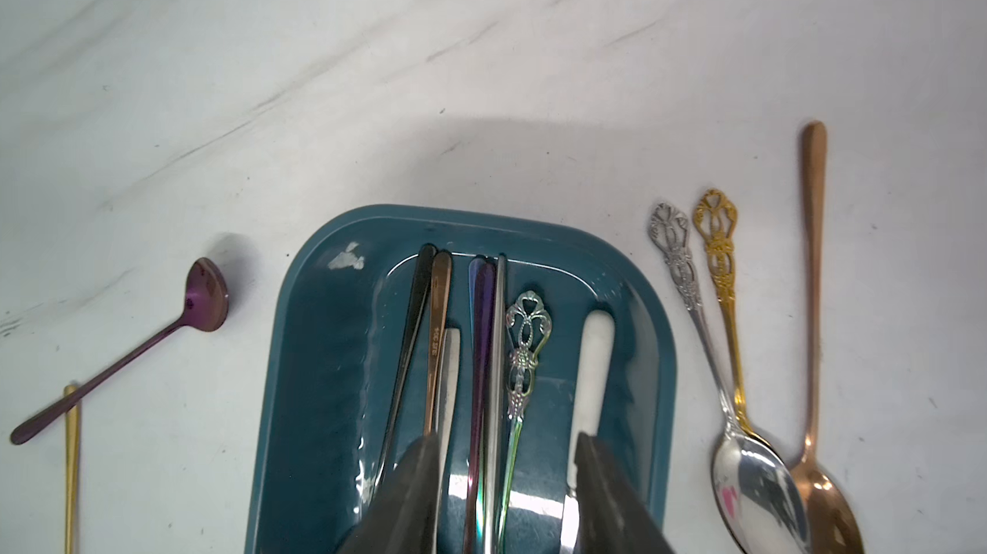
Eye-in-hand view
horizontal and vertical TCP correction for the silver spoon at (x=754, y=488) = right 11.3 cm; down 8.8 cm
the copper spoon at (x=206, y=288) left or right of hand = left
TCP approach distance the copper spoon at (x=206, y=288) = 13.0 cm
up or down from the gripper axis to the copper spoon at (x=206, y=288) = down
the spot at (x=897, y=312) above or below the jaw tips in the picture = above
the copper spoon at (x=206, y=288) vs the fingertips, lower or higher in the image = higher
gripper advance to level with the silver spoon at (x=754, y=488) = 5.0 cm
